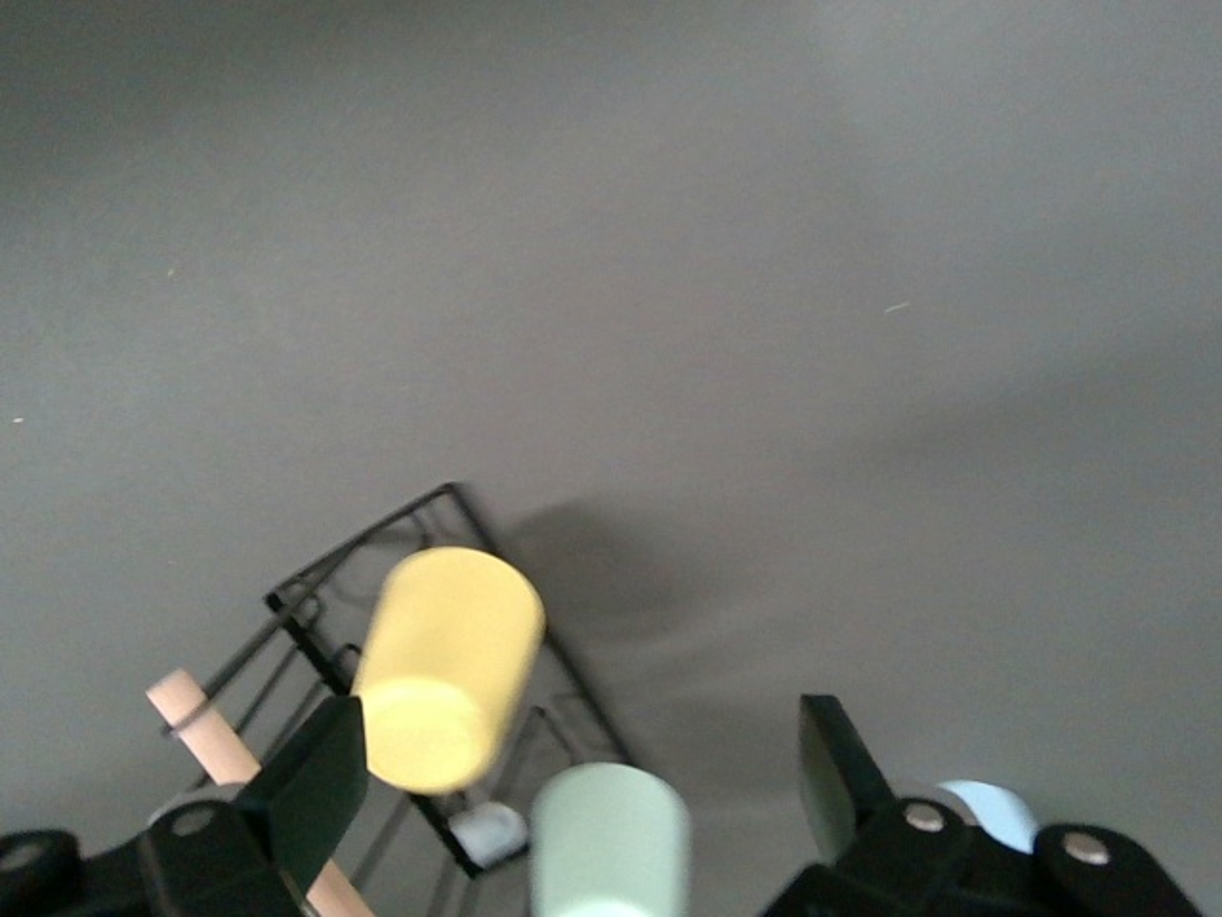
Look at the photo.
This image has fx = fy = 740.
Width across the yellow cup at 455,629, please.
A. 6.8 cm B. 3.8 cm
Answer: A
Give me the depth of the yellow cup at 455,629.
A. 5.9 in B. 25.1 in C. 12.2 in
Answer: C
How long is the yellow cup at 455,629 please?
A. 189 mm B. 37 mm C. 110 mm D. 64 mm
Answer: C
